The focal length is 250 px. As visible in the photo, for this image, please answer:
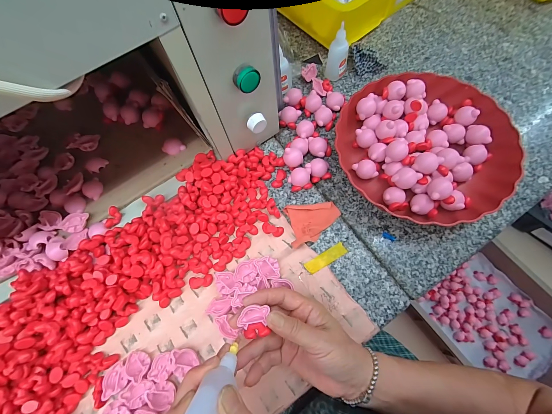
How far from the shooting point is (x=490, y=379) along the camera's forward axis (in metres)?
0.28

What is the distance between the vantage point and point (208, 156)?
0.39m

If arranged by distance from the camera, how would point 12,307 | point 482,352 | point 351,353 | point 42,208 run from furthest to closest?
point 482,352 → point 42,208 → point 12,307 → point 351,353

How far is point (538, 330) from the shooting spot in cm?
95.9

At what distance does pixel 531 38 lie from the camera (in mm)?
494

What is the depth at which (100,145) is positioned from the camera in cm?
41.9

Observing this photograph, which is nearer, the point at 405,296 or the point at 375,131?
the point at 405,296

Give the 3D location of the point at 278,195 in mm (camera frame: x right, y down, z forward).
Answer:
(4, -18, 395)

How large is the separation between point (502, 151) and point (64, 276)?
2.064 feet

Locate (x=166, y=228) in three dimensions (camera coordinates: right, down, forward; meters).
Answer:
(-0.152, 0.030, 0.354)

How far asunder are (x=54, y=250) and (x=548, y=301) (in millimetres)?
1414

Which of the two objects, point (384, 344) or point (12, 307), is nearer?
point (12, 307)

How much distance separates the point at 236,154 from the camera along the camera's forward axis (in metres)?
0.39

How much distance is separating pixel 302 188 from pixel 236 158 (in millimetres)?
112

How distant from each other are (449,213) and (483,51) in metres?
0.36

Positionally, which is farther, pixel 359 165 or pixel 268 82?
pixel 359 165

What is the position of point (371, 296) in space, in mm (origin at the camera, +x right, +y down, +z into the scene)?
(125, 117, 333)

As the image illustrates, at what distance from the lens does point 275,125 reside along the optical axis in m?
0.41

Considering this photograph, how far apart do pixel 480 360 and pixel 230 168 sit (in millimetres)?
1149

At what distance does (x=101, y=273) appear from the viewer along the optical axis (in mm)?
334

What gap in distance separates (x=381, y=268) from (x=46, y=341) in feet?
1.40

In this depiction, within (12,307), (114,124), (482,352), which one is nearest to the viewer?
(12,307)

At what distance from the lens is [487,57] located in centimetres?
47.8
